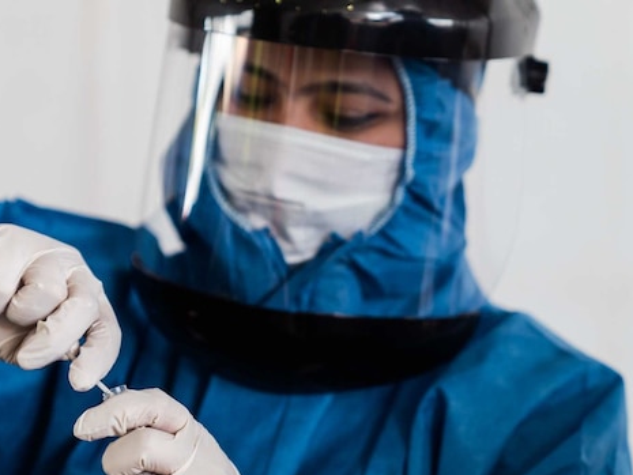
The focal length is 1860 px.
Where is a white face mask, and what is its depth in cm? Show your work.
Location: (302, 181)
Edge pixels: (213, 161), (390, 203)
Apparent size = sqrt((390 - 213)^2 + (203 - 161)^2) = 182 px
Physical size ≈ 12.0 cm
Depth = focal length * physical size / apparent size = 1860 * 12.0 / 182 = 122.6 cm
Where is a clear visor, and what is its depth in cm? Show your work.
Location: (332, 178)
Edge pixels: (150, 159), (517, 195)
Apparent size = sqrt((517 - 150)^2 + (195 - 159)^2) = 369 px
Physical size ≈ 24.7 cm
Depth = focal length * physical size / apparent size = 1860 * 24.7 / 369 = 124.5 cm
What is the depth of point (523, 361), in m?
1.254
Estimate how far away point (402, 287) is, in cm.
124.6
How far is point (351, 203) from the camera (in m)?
1.229
